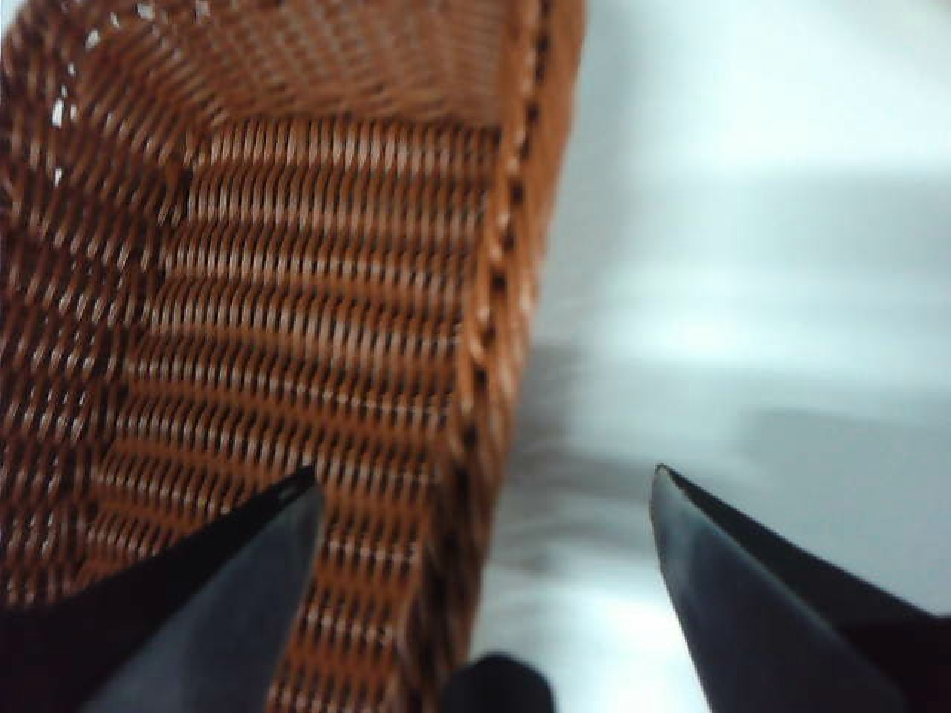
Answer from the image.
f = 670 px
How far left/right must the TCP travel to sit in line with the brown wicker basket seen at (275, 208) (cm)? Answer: 7.3 centimetres left, more or less.
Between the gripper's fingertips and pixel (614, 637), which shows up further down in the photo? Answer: Pixel (614, 637) is further down in the photo.
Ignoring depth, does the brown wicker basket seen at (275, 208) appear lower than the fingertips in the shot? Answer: No.
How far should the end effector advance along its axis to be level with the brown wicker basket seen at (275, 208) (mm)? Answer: 128 millimetres more.
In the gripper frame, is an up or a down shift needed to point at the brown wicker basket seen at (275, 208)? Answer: It's up in the gripper's frame.
